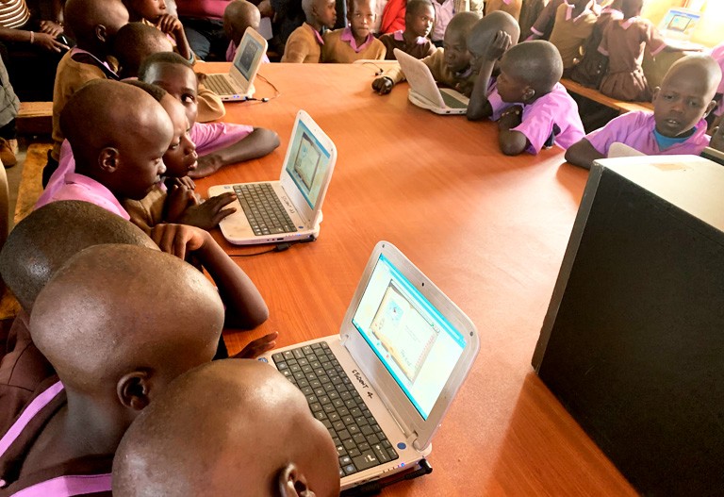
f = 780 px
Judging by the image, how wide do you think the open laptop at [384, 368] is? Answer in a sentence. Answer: That'd be about 28.5cm.
